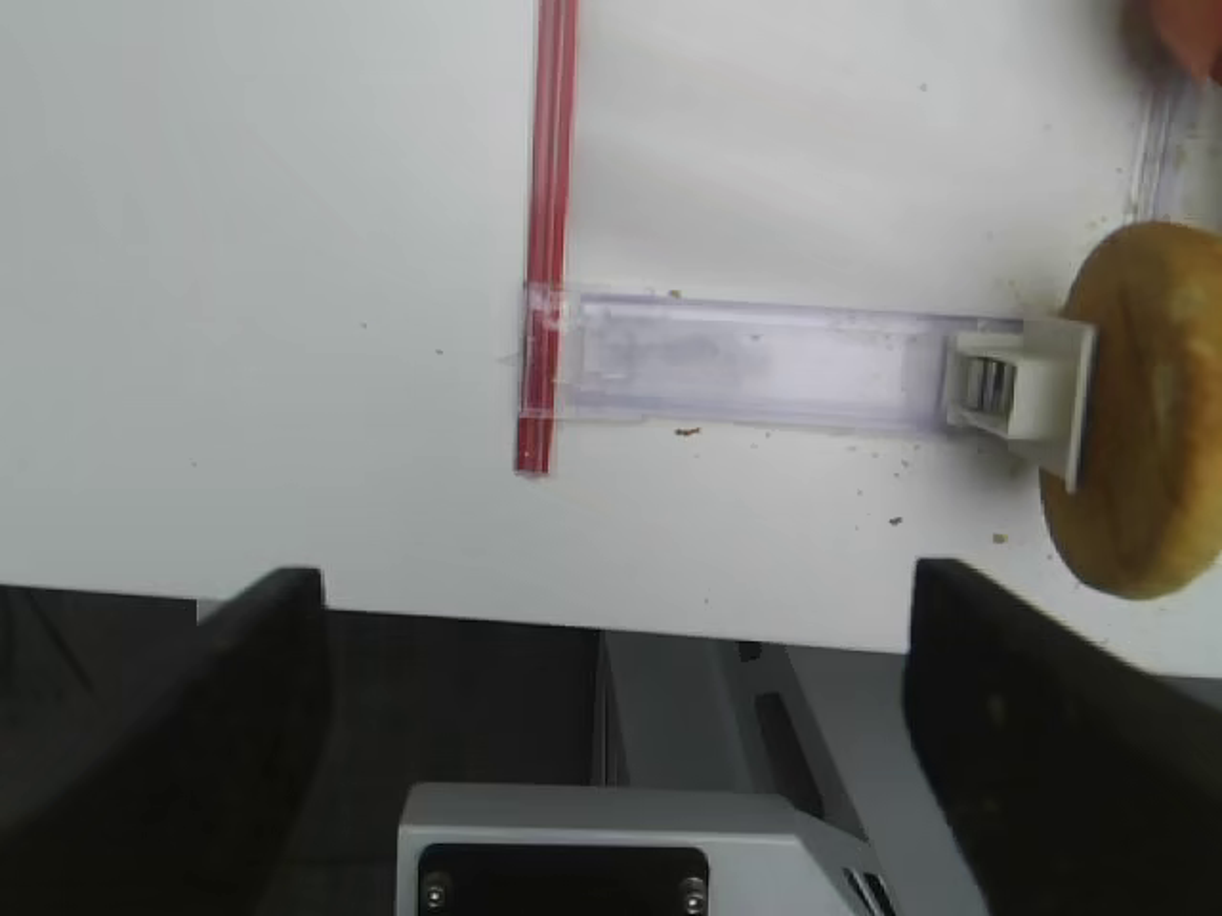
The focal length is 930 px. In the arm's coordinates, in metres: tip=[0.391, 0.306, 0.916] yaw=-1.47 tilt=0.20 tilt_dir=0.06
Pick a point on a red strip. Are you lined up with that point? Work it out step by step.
Red strip: at (548, 208)
Where the gripper would land: (607, 416)
Error right in the image ≈ -0.015 m
Error up in the image ≈ 0.059 m
Image right, in the arm's axes = (cos(yaw), sin(yaw)) = (cos(-1.47), sin(-1.47)) = (0.101, -0.995)
Image up, in the arm's axes = (-sin(yaw), cos(yaw)) = (0.995, 0.101)
Move = error right · image right + error up · image up = -0.015 · (0.101, -0.995) + 0.059 · (0.995, 0.101) = (0.057, 0.021) m
Target = tip + move = (0.391, 0.306) + (0.057, 0.021) = (0.448, 0.327) m
Distance to move = √(0.057² + 0.021²) = 0.061 m
Lined up (within 0.02 m)? 0.061 ≥ 0.02, so no
